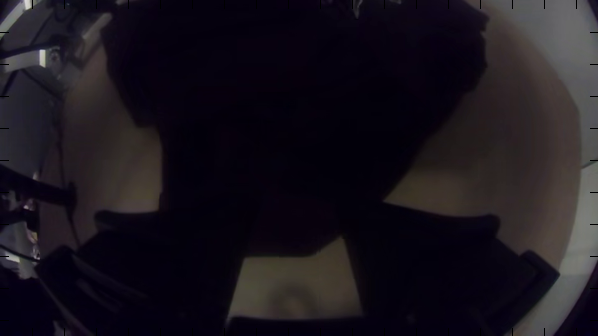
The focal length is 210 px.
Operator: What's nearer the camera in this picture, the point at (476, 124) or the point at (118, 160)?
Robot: point at (476, 124)
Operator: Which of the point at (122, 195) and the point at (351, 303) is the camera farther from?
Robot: point at (122, 195)
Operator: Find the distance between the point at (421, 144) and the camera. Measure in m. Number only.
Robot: 0.132
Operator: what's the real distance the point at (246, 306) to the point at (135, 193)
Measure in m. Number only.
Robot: 0.153
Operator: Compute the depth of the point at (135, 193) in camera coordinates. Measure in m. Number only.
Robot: 0.167
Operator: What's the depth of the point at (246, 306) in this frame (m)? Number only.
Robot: 0.125
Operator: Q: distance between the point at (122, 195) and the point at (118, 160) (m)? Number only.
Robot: 0.044
